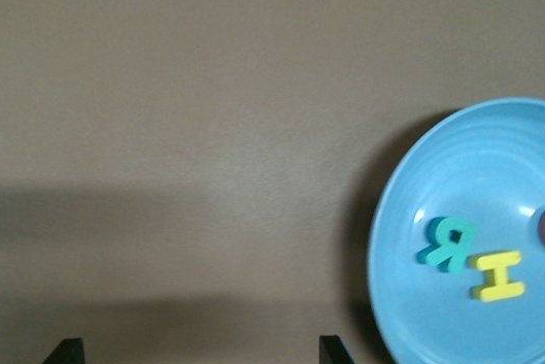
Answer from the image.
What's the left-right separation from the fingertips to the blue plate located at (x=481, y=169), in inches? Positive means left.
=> -7.0
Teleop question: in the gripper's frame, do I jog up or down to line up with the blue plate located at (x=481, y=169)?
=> up
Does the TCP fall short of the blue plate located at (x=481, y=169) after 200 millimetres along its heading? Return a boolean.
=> False
